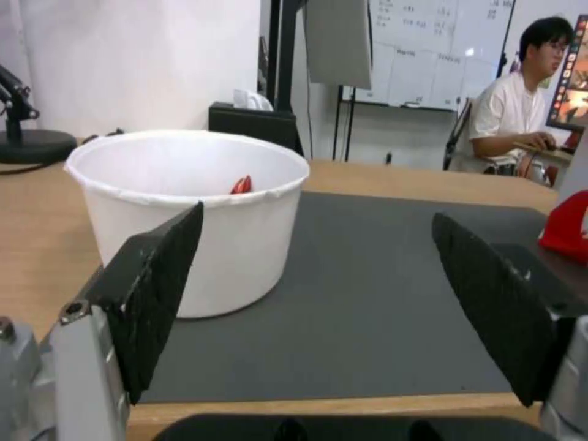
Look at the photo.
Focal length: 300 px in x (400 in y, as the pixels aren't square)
1. How far from the camera would you say point (x=67, y=282) is?
Options: 140 mm | 297 mm | 66 mm | 630 mm
297 mm
2. How far from the camera would you say point (x=217, y=228) is?
Options: 493 mm | 241 mm | 118 mm
241 mm
3. How far from the camera would you say point (x=272, y=248) is?
Options: 292 mm | 431 mm | 198 mm | 636 mm
292 mm
4. How far from the camera would you say point (x=441, y=56) is?
Options: 2851 mm | 1549 mm
2851 mm
